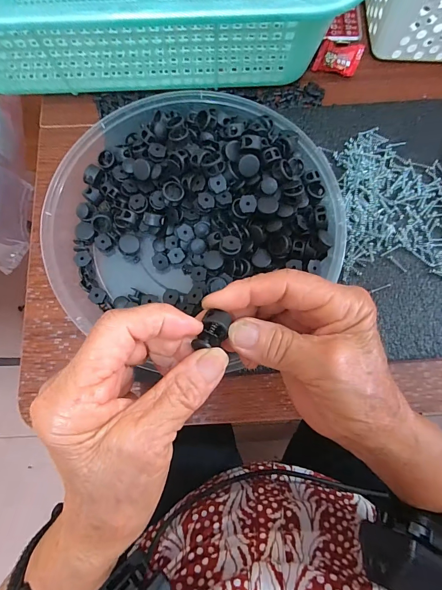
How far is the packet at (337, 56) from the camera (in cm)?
33.6
